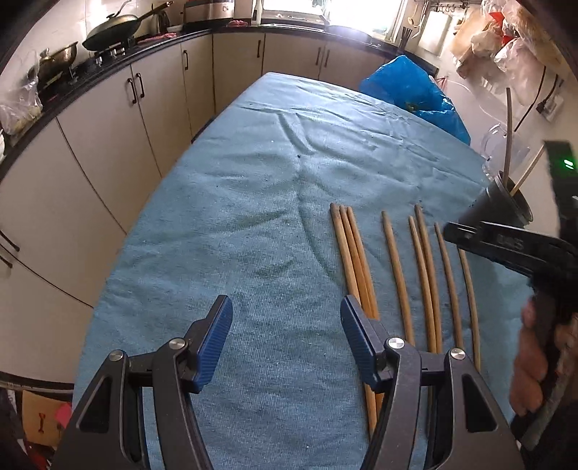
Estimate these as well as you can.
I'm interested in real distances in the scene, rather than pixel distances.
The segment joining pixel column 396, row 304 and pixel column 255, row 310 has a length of 4.9 inches.
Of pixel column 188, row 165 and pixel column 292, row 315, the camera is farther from pixel column 188, row 165.
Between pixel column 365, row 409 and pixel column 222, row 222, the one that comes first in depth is pixel column 365, row 409.
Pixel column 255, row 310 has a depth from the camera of 6.3 inches.
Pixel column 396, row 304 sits 7.0 inches from the camera.
